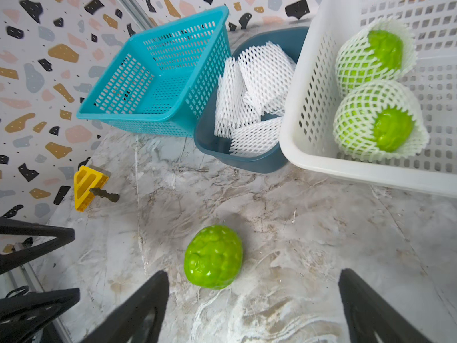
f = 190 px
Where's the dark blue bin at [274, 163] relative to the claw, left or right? right
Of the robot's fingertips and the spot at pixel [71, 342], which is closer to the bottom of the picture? the spot at pixel [71, 342]
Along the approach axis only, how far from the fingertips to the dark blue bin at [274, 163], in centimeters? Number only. 18.5
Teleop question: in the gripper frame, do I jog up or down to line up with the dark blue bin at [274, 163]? down
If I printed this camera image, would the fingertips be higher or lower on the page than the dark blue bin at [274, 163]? lower
